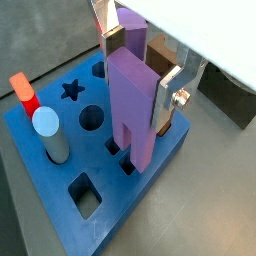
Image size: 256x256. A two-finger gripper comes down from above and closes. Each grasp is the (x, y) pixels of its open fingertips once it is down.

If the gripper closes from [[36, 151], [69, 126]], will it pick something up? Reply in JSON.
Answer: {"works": true}

